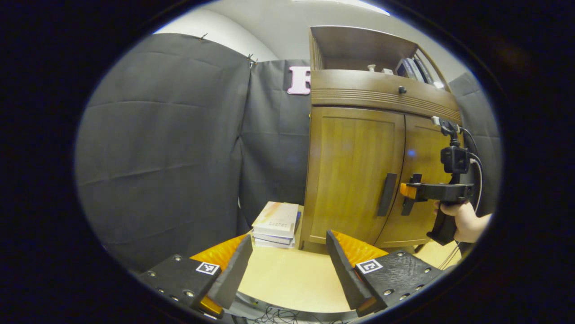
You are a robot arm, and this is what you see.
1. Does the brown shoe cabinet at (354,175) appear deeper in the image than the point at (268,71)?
no
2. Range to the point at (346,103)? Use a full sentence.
The camera is separated from the point at (346,103) by 14.7 inches.
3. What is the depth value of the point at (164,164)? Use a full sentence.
The z-distance from the camera to the point at (164,164) is 21.0 inches.
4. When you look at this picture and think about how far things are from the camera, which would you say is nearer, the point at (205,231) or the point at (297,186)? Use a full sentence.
Looking at the point at (205,231) and the point at (297,186), the camera sits closer to the point at (205,231).
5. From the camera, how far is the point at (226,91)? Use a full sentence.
In camera coordinates, the point at (226,91) has a depth of 32.2 inches.
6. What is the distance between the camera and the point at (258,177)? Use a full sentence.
From where the picture was taken, the point at (258,177) is about 41.8 inches away.
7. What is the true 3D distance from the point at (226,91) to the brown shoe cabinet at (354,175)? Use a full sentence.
The 3D distance between the point at (226,91) and the brown shoe cabinet at (354,175) comes to 38.5 inches.
